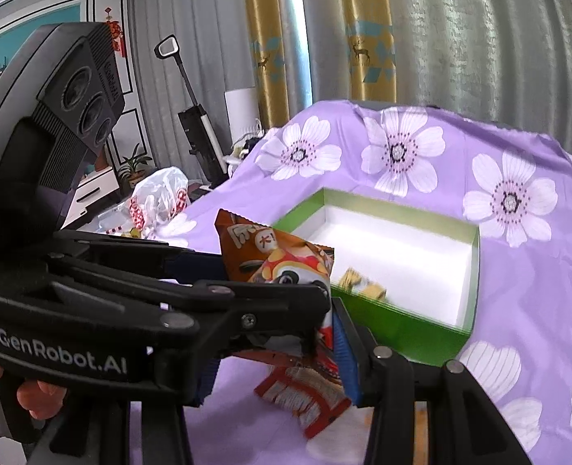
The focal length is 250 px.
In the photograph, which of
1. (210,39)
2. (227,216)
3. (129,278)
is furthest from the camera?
(210,39)

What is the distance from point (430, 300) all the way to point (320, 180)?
15.71 inches

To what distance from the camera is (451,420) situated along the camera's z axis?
4.1 centimetres

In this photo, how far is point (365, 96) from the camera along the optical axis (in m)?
0.874

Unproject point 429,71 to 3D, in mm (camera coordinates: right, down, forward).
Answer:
(538, -607, 684)

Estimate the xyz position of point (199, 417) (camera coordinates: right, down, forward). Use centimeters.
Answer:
(-8.3, 17.7, 18.3)

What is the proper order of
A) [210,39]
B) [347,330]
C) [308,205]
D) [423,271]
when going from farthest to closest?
[210,39] > [308,205] > [423,271] > [347,330]

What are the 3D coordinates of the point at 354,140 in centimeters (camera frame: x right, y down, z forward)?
(17.8, -23.8, 60.5)

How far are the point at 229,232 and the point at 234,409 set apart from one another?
180 millimetres

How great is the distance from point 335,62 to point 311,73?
0.120 meters

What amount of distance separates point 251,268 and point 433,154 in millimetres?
542

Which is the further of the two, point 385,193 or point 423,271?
point 385,193

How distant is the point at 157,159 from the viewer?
2171mm

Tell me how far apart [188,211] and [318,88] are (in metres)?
0.833

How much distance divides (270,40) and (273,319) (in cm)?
134.4

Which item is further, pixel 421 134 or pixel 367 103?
pixel 367 103

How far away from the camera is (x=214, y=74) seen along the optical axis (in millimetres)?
1286

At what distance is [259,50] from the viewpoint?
1.026m

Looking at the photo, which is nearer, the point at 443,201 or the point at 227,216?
the point at 227,216

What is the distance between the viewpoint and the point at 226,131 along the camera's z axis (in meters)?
1.462

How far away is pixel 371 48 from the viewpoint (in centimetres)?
75.7

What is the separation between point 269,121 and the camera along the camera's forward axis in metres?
1.238

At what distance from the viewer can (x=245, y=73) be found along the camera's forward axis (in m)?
1.196
